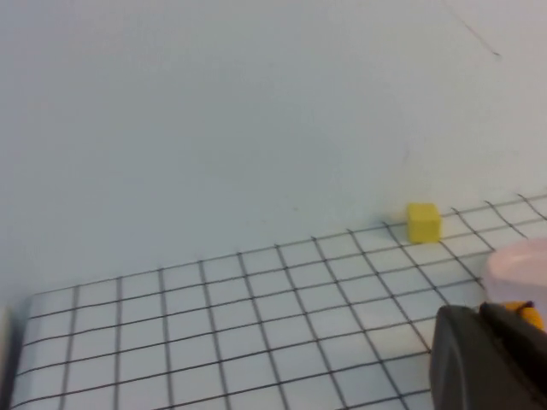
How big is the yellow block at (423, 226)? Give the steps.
True size ≈ 5.0 cm
Endpoints: (423, 203), (423, 242)
Size in the image = 242 − 203 = 39 px
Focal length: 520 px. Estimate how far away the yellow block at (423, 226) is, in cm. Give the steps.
Depth = focal length × true size ÷ size in the image = 520 × 5.0 ÷ 39 = 66.7 cm
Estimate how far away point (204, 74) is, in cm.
54.3
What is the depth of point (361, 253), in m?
0.645
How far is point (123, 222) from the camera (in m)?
0.612
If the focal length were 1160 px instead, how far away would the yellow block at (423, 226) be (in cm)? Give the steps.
Depth = focal length × true size ÷ size in the image = 1160 × 5.0 ÷ 39 = 148.7 cm
